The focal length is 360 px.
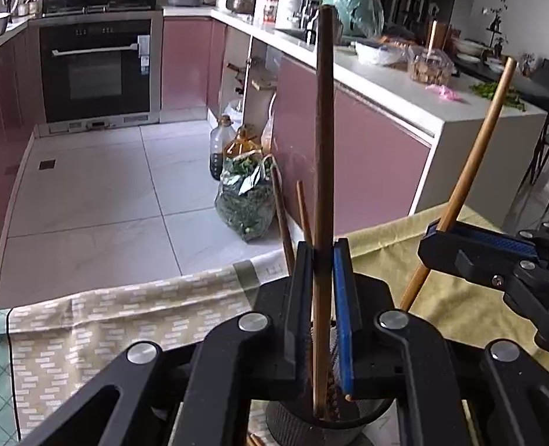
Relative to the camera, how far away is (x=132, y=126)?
2285 mm

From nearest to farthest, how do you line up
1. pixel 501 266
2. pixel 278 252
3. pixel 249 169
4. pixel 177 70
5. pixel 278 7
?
pixel 501 266 < pixel 278 252 < pixel 249 169 < pixel 278 7 < pixel 177 70

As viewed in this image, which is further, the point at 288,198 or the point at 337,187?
the point at 288,198

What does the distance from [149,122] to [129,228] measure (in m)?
1.094

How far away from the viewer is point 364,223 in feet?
3.438

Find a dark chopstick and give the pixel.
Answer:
(324, 131)

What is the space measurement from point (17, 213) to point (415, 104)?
1.775m

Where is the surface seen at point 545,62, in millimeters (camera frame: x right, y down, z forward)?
(4427, -2479, 4247)

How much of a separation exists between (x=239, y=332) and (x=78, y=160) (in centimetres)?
216.3

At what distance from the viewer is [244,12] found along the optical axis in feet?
6.041

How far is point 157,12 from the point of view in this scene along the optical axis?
6.157 ft

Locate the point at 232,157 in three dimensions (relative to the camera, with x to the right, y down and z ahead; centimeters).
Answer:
(-19.9, -30.2, 166.3)

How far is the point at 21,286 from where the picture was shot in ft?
3.824

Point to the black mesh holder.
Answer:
(316,431)

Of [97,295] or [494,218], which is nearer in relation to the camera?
[97,295]

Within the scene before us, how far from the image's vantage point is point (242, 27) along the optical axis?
5.138 ft

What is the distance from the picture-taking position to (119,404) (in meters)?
0.061

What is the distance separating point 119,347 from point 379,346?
1.042ft

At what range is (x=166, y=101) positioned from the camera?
2.296 meters
